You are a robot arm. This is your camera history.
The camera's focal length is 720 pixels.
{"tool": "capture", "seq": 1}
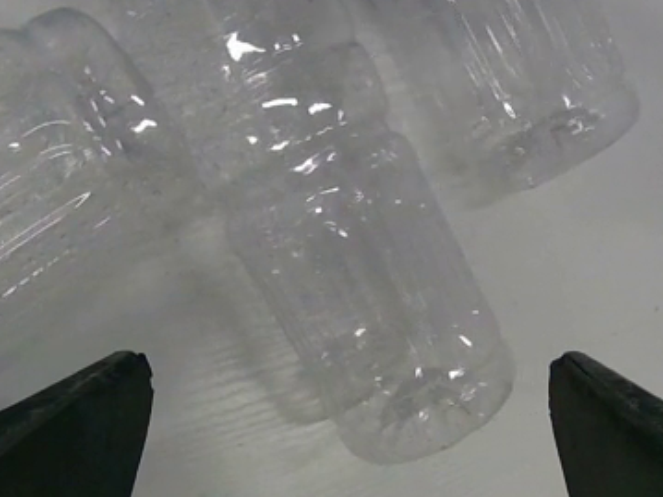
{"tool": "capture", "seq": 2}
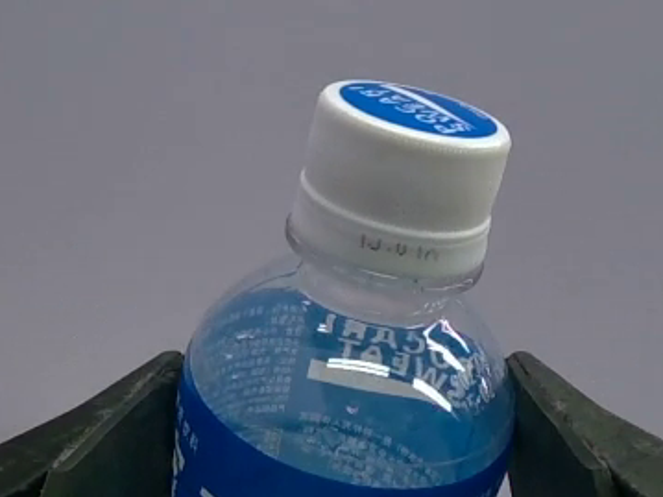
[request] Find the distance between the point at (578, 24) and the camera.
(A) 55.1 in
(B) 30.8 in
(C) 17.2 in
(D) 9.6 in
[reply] C
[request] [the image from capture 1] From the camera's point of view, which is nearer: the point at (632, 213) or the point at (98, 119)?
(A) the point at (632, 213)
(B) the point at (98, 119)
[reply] B
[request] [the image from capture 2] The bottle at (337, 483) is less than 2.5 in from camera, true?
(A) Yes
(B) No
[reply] B
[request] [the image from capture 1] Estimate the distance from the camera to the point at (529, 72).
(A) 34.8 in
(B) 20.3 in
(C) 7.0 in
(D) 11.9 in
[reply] D
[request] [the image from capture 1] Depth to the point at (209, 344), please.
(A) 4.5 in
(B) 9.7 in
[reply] B
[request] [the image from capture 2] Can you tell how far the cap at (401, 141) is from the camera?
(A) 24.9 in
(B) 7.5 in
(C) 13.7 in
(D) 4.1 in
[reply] D
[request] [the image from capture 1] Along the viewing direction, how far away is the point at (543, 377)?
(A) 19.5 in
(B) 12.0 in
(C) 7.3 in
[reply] B
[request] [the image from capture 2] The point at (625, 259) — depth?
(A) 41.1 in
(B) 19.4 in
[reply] B
